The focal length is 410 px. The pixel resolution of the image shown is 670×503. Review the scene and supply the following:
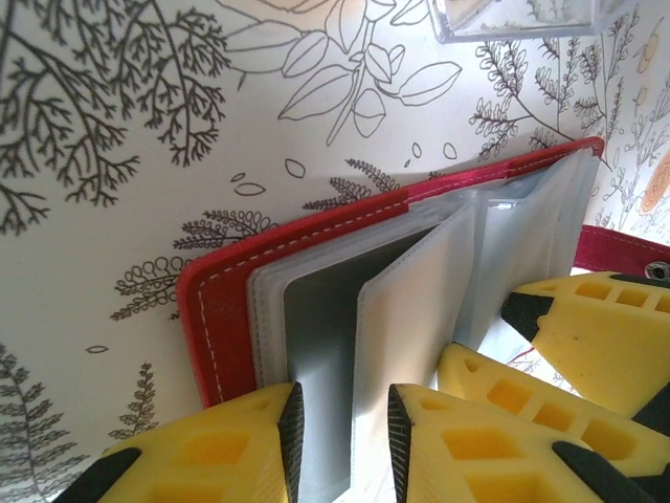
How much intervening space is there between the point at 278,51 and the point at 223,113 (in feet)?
0.05

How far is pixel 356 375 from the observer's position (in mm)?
96

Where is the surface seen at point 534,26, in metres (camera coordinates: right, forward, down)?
(0.053, 0.108, -0.061)

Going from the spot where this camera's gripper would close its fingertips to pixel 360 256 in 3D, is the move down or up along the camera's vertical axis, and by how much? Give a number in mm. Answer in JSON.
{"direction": "up", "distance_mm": 33}

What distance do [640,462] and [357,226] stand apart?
78mm

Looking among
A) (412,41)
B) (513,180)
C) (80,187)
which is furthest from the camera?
(513,180)

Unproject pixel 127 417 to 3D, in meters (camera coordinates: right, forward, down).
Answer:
(-0.043, 0.081, 0.033)

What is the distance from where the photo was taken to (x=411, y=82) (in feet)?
0.30

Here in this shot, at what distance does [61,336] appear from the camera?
0.221ft

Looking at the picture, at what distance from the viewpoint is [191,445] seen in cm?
6.9

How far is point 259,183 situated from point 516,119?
85 mm

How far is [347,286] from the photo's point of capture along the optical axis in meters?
0.09

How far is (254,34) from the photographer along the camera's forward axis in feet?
0.22

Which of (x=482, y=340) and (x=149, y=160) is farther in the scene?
(x=482, y=340)

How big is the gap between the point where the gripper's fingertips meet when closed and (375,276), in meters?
0.03

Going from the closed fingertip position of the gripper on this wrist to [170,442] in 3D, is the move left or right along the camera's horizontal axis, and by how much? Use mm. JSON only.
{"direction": "left", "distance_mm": 29}

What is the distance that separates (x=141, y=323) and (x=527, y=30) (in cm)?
11.7

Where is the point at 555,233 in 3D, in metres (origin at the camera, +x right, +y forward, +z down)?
(0.089, 0.166, -0.008)

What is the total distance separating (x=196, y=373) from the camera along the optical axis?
0.08m

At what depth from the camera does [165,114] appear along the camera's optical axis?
0.06m

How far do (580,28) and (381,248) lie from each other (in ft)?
0.31

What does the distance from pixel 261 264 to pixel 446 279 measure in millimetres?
58

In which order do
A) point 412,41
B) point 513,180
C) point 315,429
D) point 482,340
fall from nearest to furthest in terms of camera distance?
1. point 412,41
2. point 315,429
3. point 513,180
4. point 482,340

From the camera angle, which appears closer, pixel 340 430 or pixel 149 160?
pixel 149 160

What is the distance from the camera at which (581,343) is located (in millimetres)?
145

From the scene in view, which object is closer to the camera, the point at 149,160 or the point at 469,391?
the point at 149,160

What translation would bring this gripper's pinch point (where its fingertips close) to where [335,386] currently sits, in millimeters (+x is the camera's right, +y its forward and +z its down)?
(-3, 11, 0)
